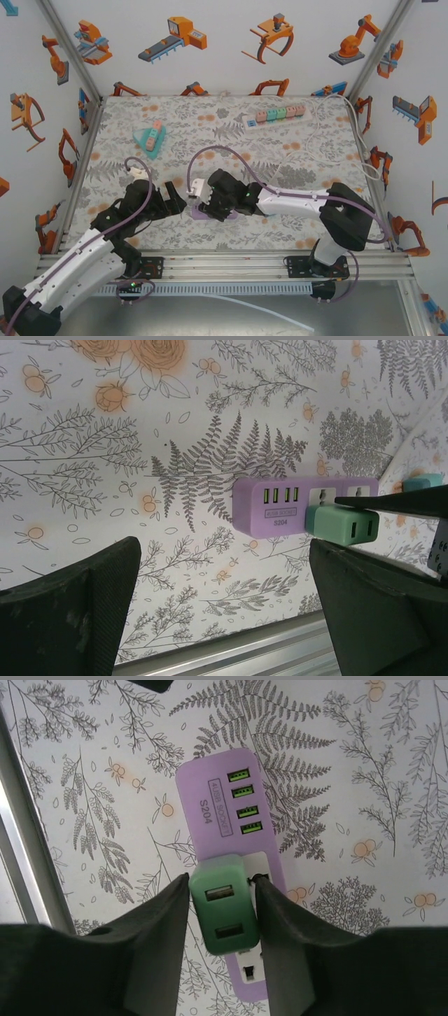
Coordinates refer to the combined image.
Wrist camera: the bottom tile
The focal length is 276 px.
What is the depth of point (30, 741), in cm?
18.4
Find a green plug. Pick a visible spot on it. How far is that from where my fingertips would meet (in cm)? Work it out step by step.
Where the fingertips would meet: at (222, 882), depth ~ 14.9 cm
Green plug: at (223, 905), depth ~ 12.1 cm
Ahead = object depth - fingertip depth = 12.1 - 14.9 = -2.8 cm
Right of the fingertips ~ 0.1 cm
Down from the fingertips ~ 0.6 cm
Straight-line distance = sqrt(ahead**2 + right**2 + down**2) = sqrt((-2.8)**2 + 0.1**2 + 0.6**2) = 2.9 cm
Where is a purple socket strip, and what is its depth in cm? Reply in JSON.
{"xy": [223, 812], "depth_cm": 16.2}
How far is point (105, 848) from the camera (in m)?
0.20
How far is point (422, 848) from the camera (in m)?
0.20
